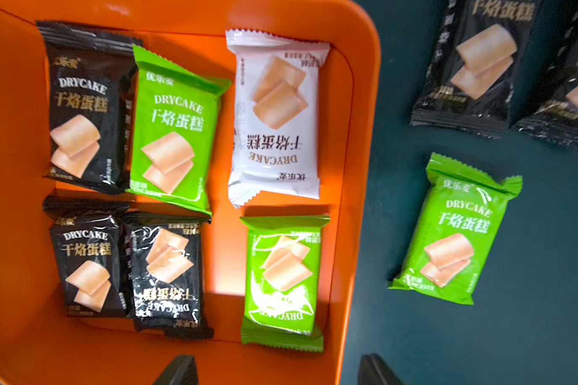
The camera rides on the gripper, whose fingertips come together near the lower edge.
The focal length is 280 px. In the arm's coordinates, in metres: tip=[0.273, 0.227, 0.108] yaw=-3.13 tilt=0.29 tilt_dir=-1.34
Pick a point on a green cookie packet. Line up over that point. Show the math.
Green cookie packet: pixel (283, 260)
Where the gripper would land: (284, 279)
Error right in the image ≈ -0.001 m
Error up in the image ≈ 0.011 m
Image right, in the arm's axes = (cos(yaw), sin(yaw)) = (cos(-3.13), sin(-3.13)) = (-1.000, -0.012)
Image up, in the arm's axes = (-sin(yaw), cos(yaw)) = (0.012, -1.000)
Move = error right * image right + error up * image up = -0.001 * (-1.000, -0.012) + 0.011 * (0.012, -1.000) = (0.001, -0.011) m
Goal = tip + move = (0.273, 0.227) + (0.001, -0.011) = (0.274, 0.216) m
Distance to move = sqrt(0.001^2 + (-0.011)^2) = 0.011 m
Lined up to begin with (within 0.02 m)? 0.011 < 0.02, so yes
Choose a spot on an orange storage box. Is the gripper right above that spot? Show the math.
Orange storage box: pixel (54, 355)
Where the gripper would land: (284, 279)
Error right in the image ≈ -0.141 m
Error up in the image ≈ -0.043 m
Image right, in the arm's axes = (cos(yaw), sin(yaw)) = (cos(-3.13), sin(-3.13)) = (-1.000, -0.012)
Image up, in the arm's axes = (-sin(yaw), cos(yaw)) = (0.012, -1.000)
Move = error right * image right + error up * image up = -0.141 * (-1.000, -0.012) + (-0.043) * (0.012, -1.000) = (0.140, 0.045) m
Goal = tip + move = (0.273, 0.227) + (0.140, 0.045) = (0.413, 0.272) m
Distance to move = sqrt(0.140^2 + 0.045^2) = 0.147 m
Lined up (within 0.02 m)? 0.147 >= 0.02, so no
